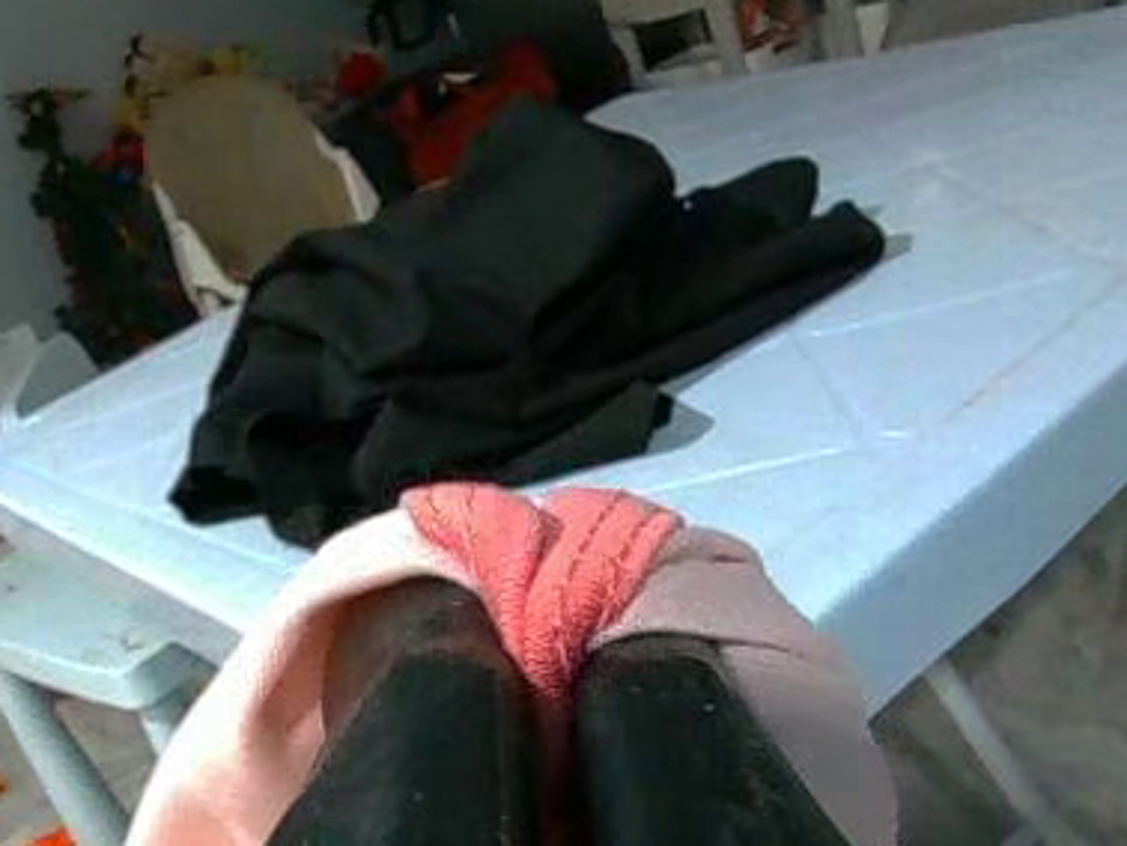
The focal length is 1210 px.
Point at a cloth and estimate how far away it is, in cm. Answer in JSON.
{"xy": [484, 332], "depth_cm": 47.5}
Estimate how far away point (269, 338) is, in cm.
56.0
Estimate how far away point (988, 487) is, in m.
0.341
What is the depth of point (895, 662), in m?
0.323
